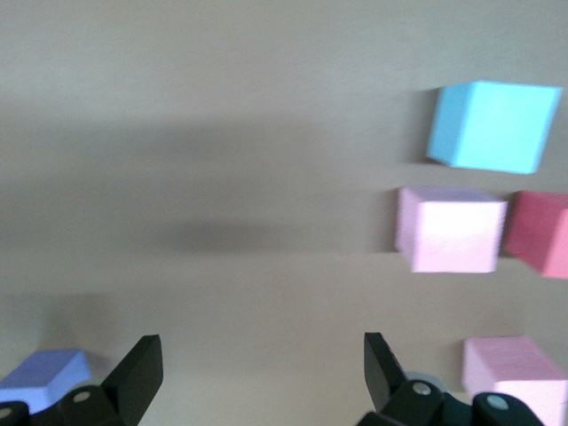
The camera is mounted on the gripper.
Operator: Starting a slow downward pan at the top of the picture, which would a viewer see before the other: the pink cube near (450, 225) or the blue block near (492, 126)?
Robot: The blue block
Operator: If the camera had to face away from the pink cube near (450, 225), which way would it rotate, right or left?
Robot: Left
